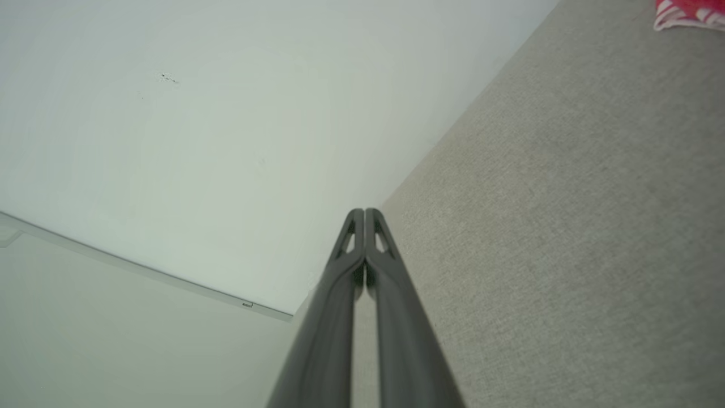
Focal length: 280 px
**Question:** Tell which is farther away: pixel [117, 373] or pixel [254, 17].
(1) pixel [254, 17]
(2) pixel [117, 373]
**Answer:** (2) pixel [117, 373]

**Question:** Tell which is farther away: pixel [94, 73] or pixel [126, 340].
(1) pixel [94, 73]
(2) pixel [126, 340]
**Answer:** (2) pixel [126, 340]

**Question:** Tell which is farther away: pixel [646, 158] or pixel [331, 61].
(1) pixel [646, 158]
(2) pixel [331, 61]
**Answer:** (2) pixel [331, 61]

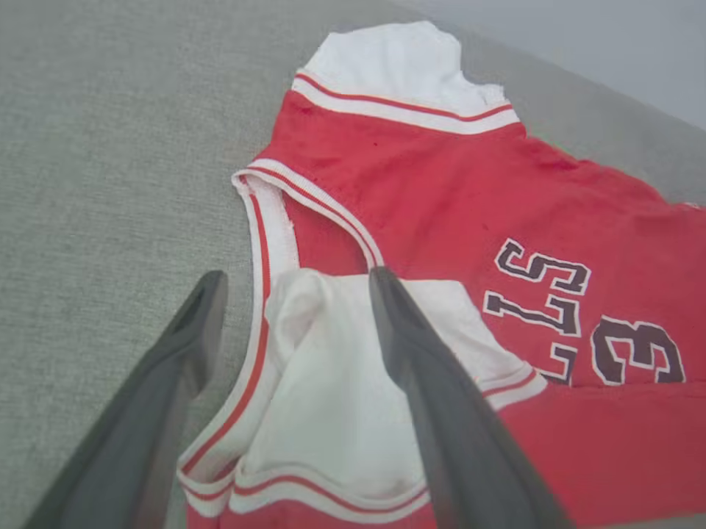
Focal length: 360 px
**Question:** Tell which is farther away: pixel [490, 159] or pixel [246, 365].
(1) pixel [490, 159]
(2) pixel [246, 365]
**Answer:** (1) pixel [490, 159]

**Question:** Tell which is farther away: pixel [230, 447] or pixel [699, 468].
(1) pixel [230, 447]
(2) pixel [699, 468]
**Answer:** (2) pixel [699, 468]

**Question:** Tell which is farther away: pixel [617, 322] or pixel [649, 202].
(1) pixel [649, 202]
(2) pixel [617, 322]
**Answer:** (1) pixel [649, 202]

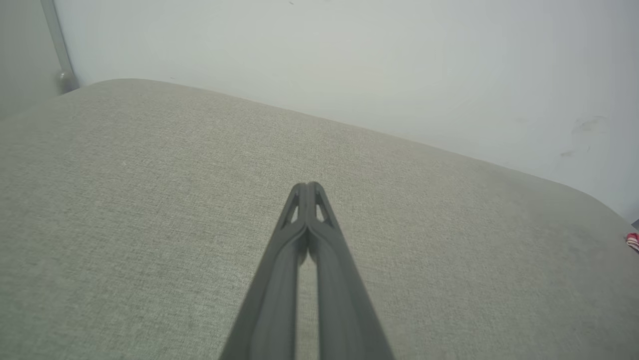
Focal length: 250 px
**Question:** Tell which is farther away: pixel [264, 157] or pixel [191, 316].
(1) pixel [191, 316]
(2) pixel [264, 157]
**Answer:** (2) pixel [264, 157]

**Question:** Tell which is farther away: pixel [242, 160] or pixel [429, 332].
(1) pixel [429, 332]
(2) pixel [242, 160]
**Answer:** (2) pixel [242, 160]

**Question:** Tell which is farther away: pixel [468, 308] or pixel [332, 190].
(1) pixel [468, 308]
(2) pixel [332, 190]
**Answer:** (2) pixel [332, 190]

